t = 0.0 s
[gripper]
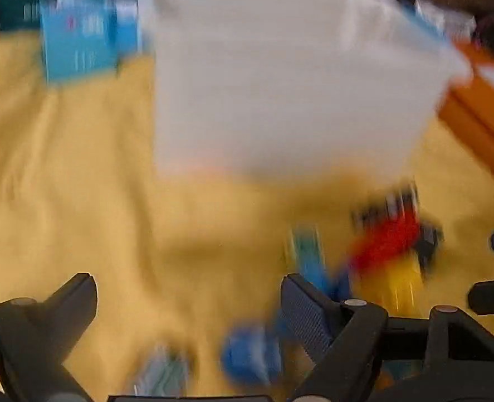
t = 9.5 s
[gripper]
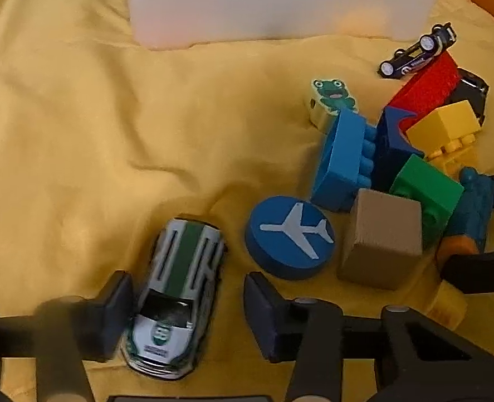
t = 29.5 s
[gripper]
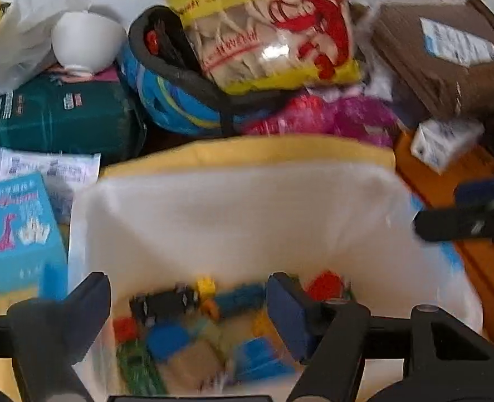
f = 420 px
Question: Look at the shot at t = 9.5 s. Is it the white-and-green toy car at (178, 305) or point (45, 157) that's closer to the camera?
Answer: The white-and-green toy car at (178, 305).

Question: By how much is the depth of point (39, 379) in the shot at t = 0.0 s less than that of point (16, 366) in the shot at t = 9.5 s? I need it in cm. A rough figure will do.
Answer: 6 cm.

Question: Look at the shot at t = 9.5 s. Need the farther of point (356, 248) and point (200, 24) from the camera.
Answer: Point (200, 24).

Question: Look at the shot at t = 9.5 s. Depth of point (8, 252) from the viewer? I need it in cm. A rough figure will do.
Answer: 16 cm.

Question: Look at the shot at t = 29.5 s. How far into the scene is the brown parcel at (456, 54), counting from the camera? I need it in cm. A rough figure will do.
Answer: 48 cm.

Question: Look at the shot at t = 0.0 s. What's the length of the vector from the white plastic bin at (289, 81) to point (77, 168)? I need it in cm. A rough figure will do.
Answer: 18 cm.

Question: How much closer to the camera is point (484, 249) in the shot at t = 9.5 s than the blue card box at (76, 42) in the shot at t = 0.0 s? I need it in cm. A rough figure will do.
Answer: 21 cm.

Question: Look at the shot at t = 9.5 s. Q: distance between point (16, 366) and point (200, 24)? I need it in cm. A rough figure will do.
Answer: 23 cm.

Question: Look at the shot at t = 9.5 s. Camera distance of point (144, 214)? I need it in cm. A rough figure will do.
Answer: 17 cm.

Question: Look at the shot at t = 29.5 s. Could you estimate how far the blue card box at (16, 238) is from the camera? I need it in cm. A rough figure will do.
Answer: 33 cm.

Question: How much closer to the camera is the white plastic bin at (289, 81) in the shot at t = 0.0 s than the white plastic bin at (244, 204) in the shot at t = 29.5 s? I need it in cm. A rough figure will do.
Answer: 7 cm.

